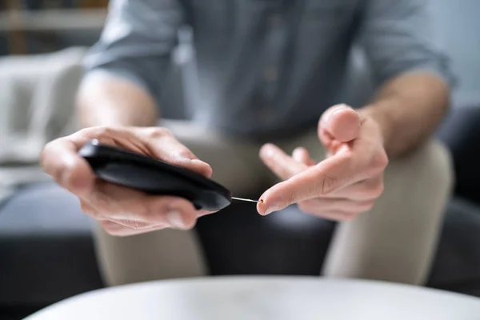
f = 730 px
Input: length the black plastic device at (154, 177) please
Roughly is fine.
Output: I'd guess 4 inches.
